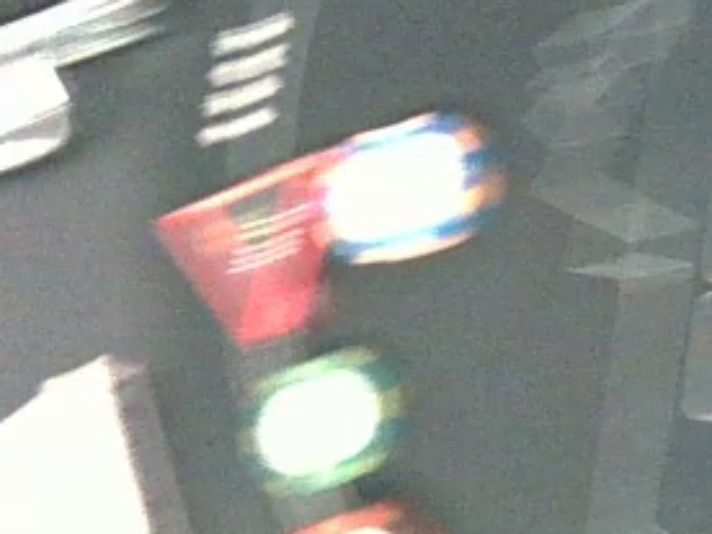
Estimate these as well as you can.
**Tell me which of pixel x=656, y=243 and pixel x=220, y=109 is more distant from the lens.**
Pixel x=220, y=109

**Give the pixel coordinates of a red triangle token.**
x=259, y=246

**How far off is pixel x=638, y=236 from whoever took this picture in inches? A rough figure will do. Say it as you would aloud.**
Eleven inches

